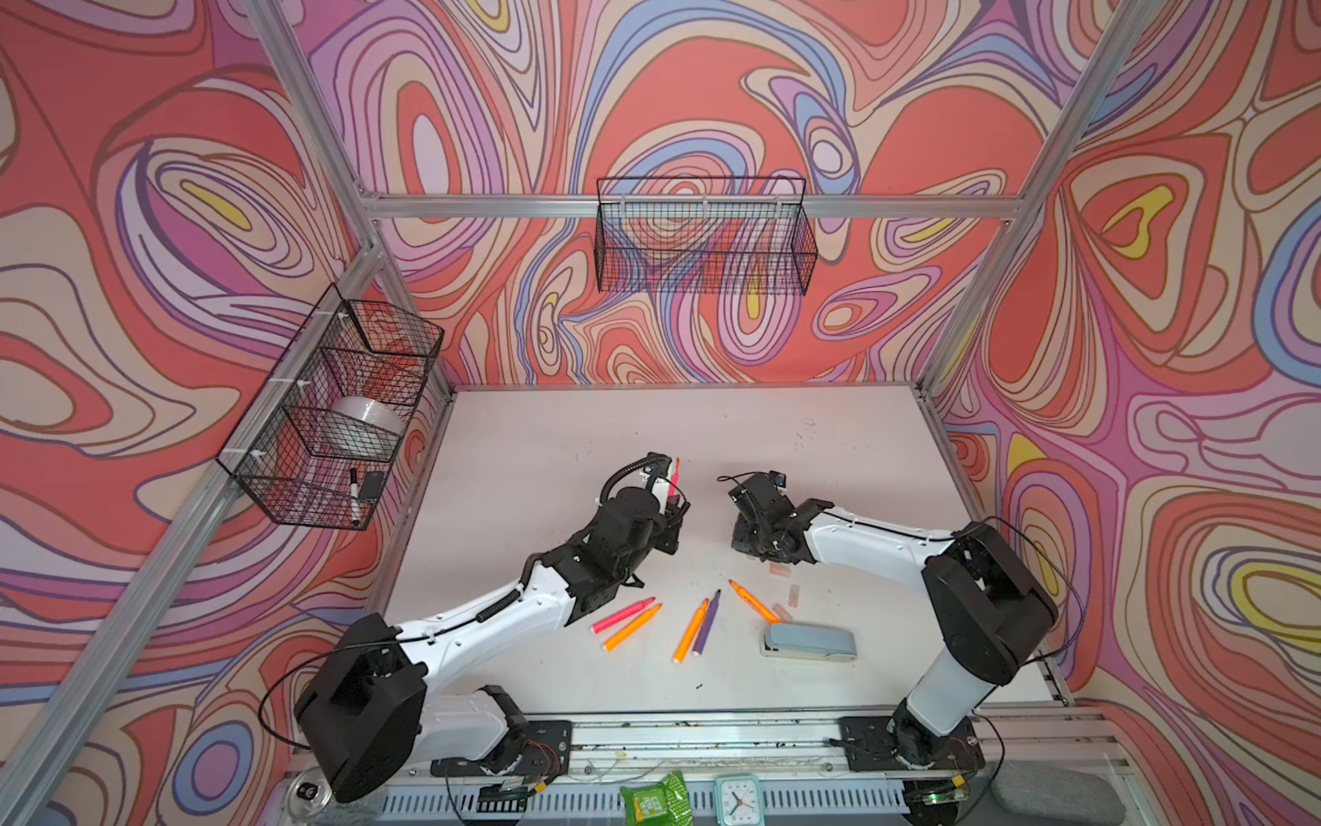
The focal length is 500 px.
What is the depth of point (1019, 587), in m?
0.488
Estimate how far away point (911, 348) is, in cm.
122.6
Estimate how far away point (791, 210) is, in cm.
92.0
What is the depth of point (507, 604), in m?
0.511
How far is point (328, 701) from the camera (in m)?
0.426
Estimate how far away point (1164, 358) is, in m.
0.678
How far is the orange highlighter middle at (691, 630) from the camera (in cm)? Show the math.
True size ~ 12.0 cm
Opposite edges: (676, 663), (706, 598)
Size in the image = sqrt((706 - 676)**2 + (663 - 598)**2) = 72 px
Depth = focal length * true size / size in the image = 500 * 12.0 / 72 = 83.3 cm
